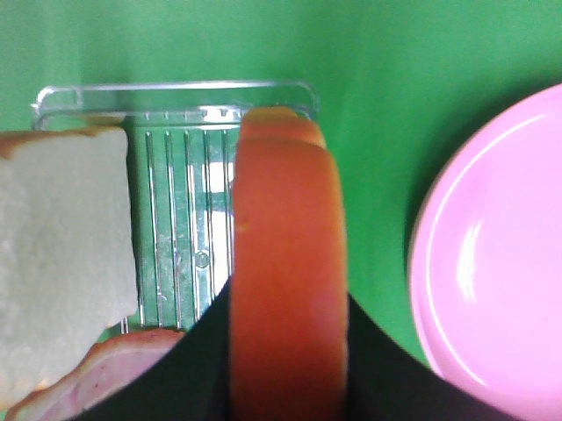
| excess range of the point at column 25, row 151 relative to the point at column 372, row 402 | 9.5 cm |
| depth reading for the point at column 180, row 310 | 26.4 cm |
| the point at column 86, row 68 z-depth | 24.5 cm |
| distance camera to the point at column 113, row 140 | 22.7 cm |
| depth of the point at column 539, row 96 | 22.0 cm |
